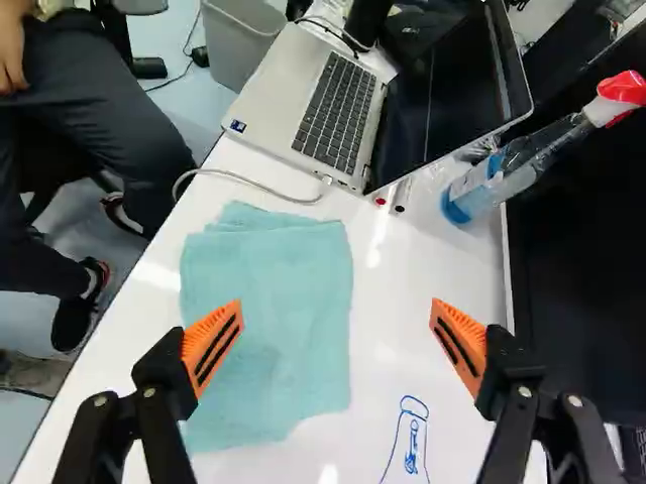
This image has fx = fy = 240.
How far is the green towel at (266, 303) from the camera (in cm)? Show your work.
Physical span ~ 24.6 cm
Endpoints: (263, 210), (272, 440)
Apparent span = sqrt((272 - 263)**2 + (440 - 210)**2) = 230 px
Distance from the camera = focal length * physical span / apparent span = 240 * 24.6 / 230 = 25.7 cm
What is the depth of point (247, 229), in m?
0.28
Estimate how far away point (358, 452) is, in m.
0.26
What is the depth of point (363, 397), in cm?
28.4
